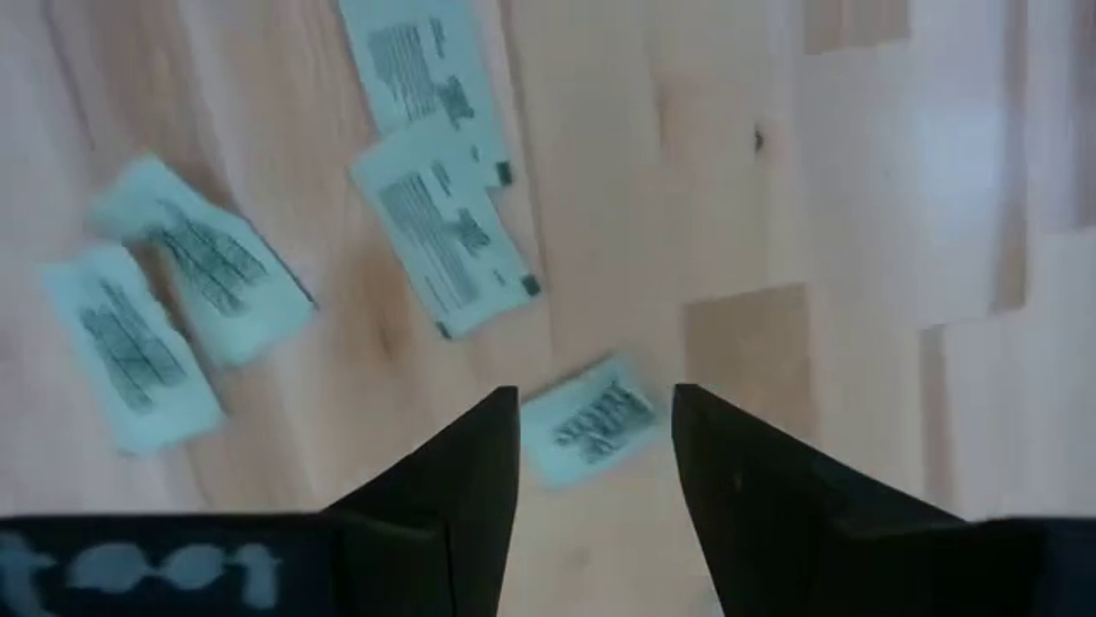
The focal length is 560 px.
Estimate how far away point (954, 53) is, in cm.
18.4
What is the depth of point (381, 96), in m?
0.162
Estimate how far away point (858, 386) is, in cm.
20.2
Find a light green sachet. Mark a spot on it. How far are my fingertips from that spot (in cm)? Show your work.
Where the fingertips would meet: at (603, 411), depth ≈ 11.0 cm
Light green sachet: at (158, 401), depth ≈ 16.8 cm
Ahead = object depth − fingertip depth = 16.8 − 11.0 = 5.8 cm
Right of the fingertips ≈ -13.0 cm
Down from the fingertips ≈ 0.8 cm
Distance = √(ahead² + right² + down²) = √(5.8² + (-13.0)² + 0.8²) = 14.3 cm
